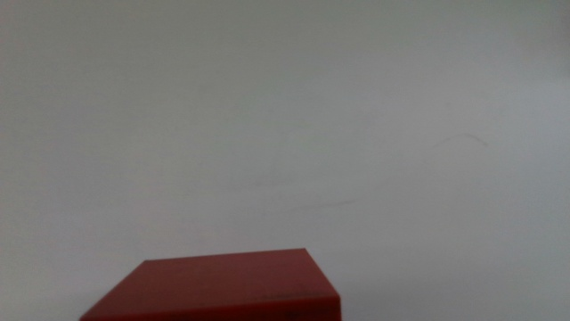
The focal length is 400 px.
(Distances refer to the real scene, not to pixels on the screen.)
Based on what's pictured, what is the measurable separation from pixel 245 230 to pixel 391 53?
10.1 cm

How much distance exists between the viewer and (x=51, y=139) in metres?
0.178

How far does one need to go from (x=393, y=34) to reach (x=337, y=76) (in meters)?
0.031

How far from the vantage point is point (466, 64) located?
0.581ft

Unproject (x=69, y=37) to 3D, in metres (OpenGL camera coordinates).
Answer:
(-0.093, 0.053, -0.176)

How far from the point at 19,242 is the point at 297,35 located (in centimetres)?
15.4

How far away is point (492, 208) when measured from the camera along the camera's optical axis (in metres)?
0.177

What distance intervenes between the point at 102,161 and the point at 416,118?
0.139m

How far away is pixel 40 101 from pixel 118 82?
3.5 cm

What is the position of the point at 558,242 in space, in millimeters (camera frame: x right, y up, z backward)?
(120, -35, -177)

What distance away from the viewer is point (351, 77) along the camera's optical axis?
0.178 meters

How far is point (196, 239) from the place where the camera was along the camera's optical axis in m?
0.178

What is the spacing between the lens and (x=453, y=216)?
0.177 m

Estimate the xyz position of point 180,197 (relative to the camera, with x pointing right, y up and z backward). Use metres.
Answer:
(-0.046, -0.016, -0.178)

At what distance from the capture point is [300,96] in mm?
178

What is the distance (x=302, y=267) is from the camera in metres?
0.130

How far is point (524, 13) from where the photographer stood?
0.577 feet
